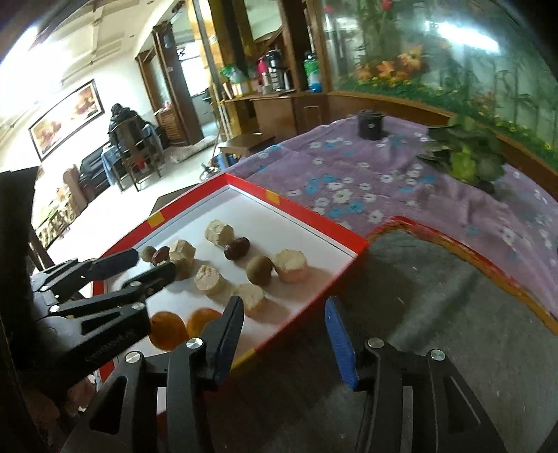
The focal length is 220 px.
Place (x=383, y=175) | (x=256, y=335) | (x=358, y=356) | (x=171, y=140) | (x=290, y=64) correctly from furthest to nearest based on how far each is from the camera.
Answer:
(x=171, y=140)
(x=290, y=64)
(x=383, y=175)
(x=256, y=335)
(x=358, y=356)

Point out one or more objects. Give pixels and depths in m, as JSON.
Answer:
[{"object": "grey mat", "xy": [436, 296], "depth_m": 0.150}, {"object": "pale chunk", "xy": [291, 265], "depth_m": 0.179}, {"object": "brown fruit", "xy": [260, 269], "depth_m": 0.179}]

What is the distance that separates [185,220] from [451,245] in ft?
1.139

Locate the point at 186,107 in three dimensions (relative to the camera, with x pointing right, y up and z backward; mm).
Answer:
(-1578, 2331, -2745)

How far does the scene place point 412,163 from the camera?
31.8cm

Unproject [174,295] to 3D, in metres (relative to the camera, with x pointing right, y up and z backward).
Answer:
(-0.110, -0.049, -0.198)

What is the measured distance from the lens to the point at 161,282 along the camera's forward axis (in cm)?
13.8

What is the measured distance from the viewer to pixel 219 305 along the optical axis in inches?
7.19

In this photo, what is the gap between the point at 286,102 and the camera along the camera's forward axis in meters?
1.229

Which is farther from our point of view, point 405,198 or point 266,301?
point 405,198

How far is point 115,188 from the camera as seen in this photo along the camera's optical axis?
2.841m

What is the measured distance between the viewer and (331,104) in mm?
1173

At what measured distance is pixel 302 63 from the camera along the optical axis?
108.9 centimetres

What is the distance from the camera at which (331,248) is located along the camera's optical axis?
208 mm

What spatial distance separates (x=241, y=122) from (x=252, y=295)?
2169 millimetres

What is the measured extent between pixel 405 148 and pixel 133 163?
10.417ft

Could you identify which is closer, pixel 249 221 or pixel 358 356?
pixel 358 356

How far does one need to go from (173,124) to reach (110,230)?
93.68 inches
